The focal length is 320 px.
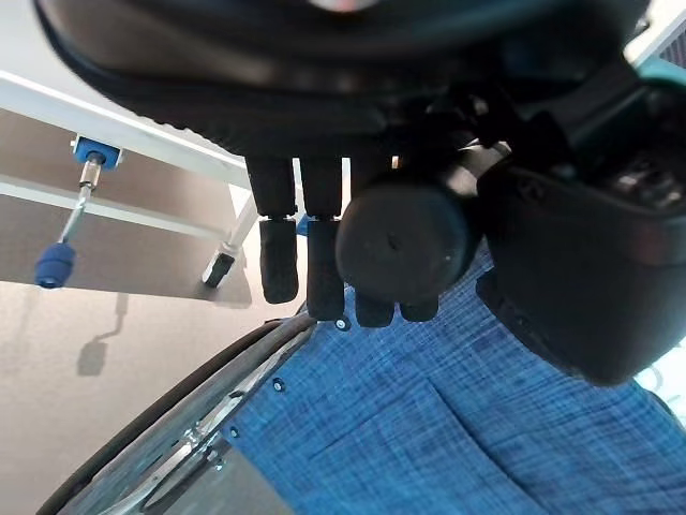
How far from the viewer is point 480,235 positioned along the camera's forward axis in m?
0.078

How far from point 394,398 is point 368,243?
0.094 m

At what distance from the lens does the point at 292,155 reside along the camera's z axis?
2.88 inches

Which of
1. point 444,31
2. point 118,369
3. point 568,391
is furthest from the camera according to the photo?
point 118,369

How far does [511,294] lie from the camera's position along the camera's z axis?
7.5 centimetres

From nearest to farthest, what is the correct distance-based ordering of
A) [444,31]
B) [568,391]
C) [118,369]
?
[444,31] < [568,391] < [118,369]

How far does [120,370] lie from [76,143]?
36.1 cm

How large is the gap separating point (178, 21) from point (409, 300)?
6.4 cm

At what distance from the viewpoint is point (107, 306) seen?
1.814 feet

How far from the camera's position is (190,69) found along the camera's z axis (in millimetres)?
47

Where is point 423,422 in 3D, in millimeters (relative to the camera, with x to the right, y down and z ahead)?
(29, 66, 142)

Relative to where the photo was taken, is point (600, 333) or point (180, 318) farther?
point (180, 318)

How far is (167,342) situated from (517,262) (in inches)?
25.57

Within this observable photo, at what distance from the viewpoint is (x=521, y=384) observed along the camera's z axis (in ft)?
0.389

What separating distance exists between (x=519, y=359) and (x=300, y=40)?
112 millimetres

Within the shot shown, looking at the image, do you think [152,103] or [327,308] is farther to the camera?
[327,308]

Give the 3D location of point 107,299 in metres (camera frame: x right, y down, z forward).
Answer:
(-0.430, 0.049, 0.556)

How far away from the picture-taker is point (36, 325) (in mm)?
495

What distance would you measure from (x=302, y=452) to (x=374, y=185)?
0.168 metres

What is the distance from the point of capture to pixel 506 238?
0.072m

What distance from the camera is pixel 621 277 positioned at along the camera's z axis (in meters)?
0.053

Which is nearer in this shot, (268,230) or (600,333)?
(600,333)

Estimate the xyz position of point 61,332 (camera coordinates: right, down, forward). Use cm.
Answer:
(-46.8, 9.6, 50.8)
